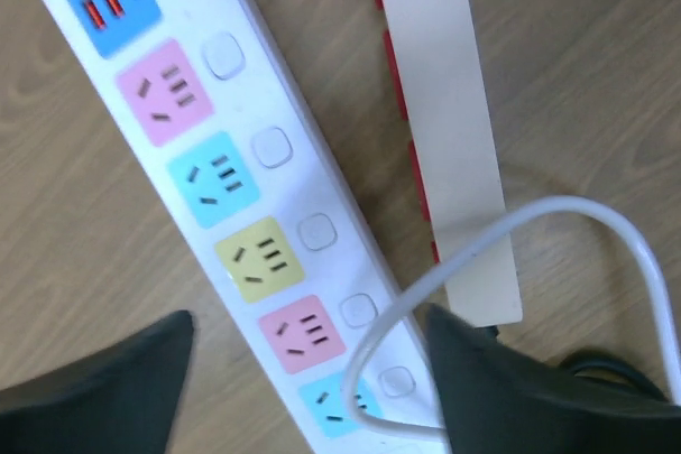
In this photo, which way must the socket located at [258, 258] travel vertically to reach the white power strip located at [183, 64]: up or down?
Up
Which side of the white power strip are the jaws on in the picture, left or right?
Right
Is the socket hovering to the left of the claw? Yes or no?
Yes
